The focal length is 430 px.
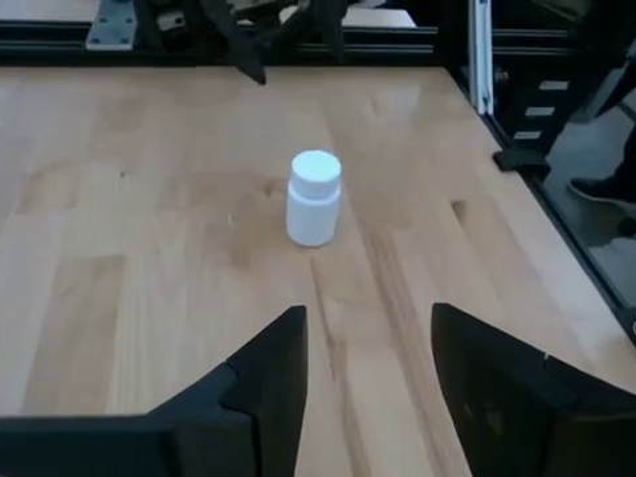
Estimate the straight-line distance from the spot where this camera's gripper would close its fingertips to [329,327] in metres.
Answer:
0.201

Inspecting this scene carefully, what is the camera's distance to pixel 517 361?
71 mm

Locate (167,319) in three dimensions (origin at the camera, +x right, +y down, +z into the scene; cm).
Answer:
(-10.4, 5.7, 29.9)

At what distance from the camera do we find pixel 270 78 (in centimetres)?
51.6

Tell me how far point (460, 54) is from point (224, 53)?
30.2 centimetres

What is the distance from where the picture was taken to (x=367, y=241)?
36.1 centimetres

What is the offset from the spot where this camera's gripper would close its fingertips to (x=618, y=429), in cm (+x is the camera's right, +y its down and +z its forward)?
(2.0, 0.1, -6.4)

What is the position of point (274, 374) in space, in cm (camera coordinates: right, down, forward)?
(-0.7, 2.2, 7.0)

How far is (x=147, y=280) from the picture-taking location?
0.318 meters

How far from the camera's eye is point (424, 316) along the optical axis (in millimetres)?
317

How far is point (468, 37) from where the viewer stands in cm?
53.8

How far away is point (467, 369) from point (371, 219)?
29.9cm

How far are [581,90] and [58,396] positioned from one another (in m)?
0.736

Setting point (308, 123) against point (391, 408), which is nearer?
point (391, 408)

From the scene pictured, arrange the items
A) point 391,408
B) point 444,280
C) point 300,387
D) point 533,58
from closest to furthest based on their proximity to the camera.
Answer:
point 300,387
point 391,408
point 444,280
point 533,58

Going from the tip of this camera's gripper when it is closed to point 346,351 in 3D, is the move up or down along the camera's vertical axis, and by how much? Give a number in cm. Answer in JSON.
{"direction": "down", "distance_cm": 5.7}

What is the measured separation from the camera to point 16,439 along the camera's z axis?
35 mm

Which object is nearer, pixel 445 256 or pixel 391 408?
pixel 391 408

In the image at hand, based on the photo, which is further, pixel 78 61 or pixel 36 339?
pixel 78 61

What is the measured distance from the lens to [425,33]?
1.907ft

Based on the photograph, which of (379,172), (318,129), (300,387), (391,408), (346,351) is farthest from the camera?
(318,129)

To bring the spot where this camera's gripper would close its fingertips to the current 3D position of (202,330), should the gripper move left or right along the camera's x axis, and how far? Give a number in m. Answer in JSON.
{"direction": "left", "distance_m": 0.092}

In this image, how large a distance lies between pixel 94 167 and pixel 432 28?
465mm

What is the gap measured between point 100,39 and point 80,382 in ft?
1.352

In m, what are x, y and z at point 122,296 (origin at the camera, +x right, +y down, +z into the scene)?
(-0.139, 0.041, 0.307)

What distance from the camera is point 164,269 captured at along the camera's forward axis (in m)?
0.326

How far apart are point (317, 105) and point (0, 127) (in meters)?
0.315
